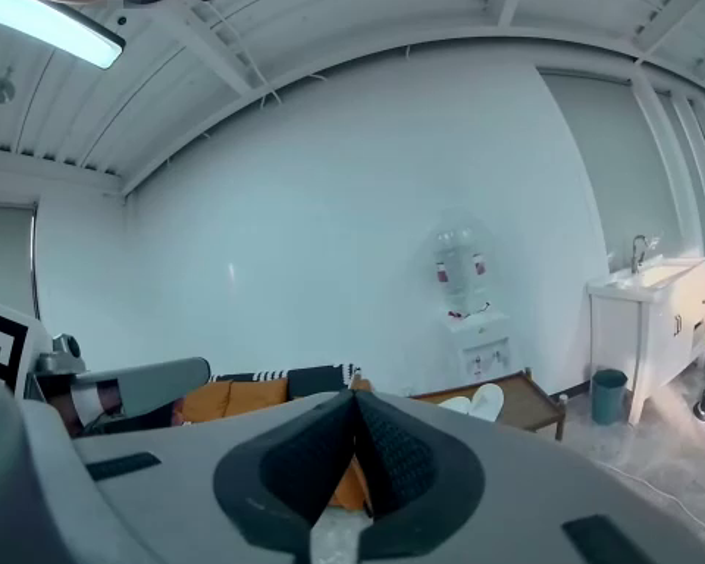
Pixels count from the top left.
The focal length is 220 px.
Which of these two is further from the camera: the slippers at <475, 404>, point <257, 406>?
point <257, 406>

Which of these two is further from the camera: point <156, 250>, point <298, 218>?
point <156, 250>

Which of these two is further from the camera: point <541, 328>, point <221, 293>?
point <221, 293>

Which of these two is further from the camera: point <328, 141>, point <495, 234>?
point <328, 141>

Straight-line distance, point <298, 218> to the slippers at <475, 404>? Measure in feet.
about 4.6 feet

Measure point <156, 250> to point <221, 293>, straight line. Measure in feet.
about 3.4 feet

